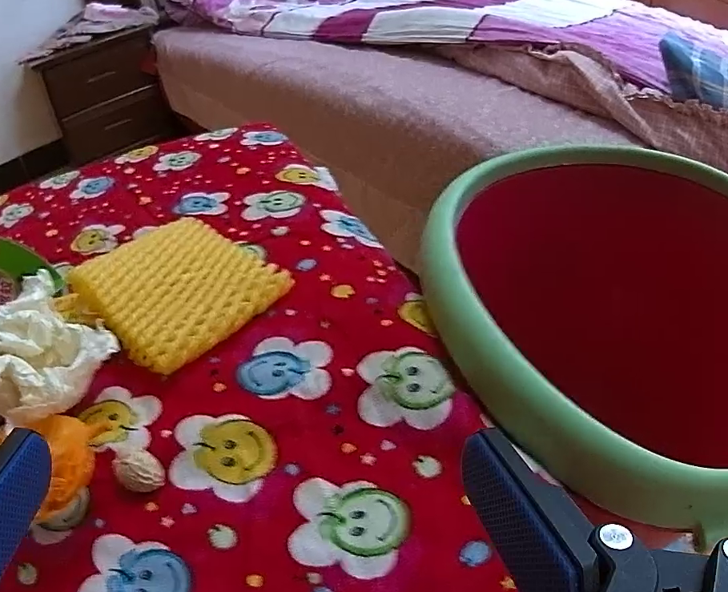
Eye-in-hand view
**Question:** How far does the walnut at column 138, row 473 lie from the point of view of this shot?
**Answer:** ~0.154 metres

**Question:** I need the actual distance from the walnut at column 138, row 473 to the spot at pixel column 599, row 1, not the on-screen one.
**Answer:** ~1.975 metres

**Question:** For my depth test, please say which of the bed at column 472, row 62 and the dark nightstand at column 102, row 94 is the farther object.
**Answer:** the dark nightstand

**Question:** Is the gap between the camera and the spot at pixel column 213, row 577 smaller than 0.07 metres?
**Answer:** no

